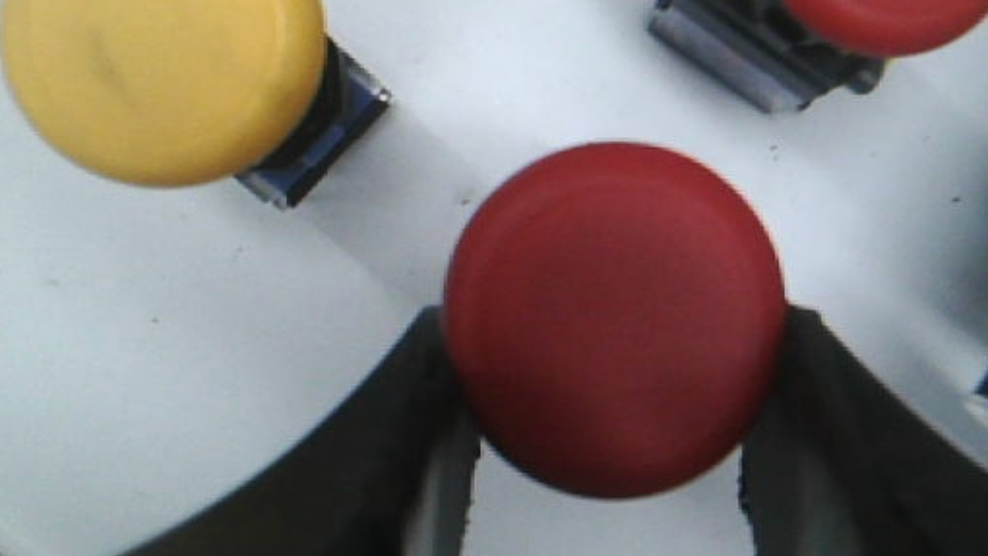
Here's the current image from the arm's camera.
(1) Sweeping across the picture rightward, which of the red button near <613, 295> or the yellow button near <163, 31> gets touched first?
Solution: the yellow button
(2) Which side of the frame should the arm head for if it wants to avoid the yellow button near <163, 31>: right or left?
Solution: right
